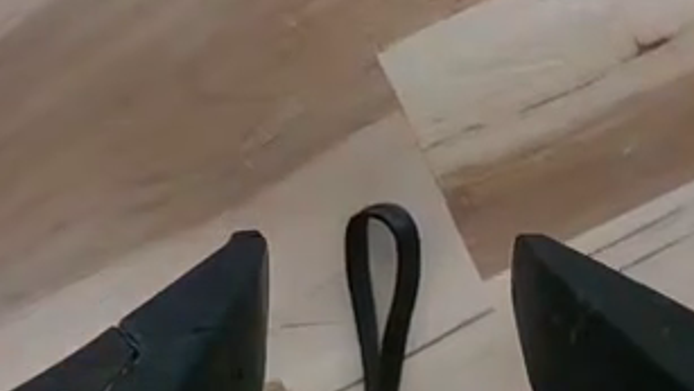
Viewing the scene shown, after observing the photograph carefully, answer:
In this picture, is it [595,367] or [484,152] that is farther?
[484,152]

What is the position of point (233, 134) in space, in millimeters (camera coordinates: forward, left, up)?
(127, 20, 11)

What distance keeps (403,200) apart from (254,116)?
30 millimetres

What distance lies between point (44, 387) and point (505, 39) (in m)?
0.092

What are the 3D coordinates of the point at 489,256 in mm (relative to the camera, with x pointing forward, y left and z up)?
(136, -26, -11)

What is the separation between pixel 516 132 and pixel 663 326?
0.059m

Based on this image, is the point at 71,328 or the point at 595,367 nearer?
the point at 595,367

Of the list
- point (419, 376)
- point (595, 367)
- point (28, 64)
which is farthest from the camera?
point (419, 376)

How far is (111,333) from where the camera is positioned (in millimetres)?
72

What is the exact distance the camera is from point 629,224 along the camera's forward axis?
0.137 meters

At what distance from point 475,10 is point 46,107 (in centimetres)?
7.5

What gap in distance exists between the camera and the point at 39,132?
4.92 inches

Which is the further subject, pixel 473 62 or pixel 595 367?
pixel 473 62

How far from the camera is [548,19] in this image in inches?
4.86

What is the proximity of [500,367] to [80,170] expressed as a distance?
8.7 cm

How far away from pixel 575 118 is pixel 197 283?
76mm

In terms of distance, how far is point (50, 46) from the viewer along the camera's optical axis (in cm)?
12.0

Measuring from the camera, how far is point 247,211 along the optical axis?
0.428ft

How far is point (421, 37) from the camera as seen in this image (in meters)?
0.123

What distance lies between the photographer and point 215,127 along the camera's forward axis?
0.126 metres

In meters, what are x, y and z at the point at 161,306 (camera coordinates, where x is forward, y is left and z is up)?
(0.078, 0.020, -0.012)

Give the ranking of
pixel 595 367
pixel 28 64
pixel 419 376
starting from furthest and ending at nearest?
pixel 419 376, pixel 28 64, pixel 595 367

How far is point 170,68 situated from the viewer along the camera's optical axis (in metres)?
0.123
